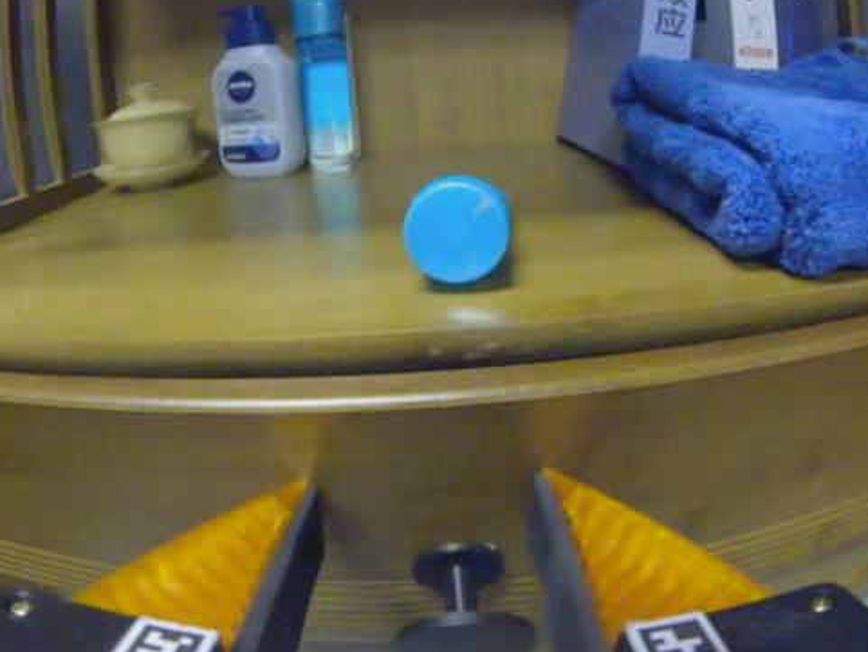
I'd like to know which is nearer the camera: the folded blue towel at (829, 154) or the taller blue pump bottle at (327, 67).
The folded blue towel
I'd like to know which is nearer the camera: the drawer at (419, 474) or the saucer at (152, 177).
The drawer
Does the blue cap at (459, 230) have a width larger than 0.01 m? Yes or no?
Yes
Guess how far the blue cap at (459, 230) is from the lens. In m, please. A rough figure will do.
About 0.17 m
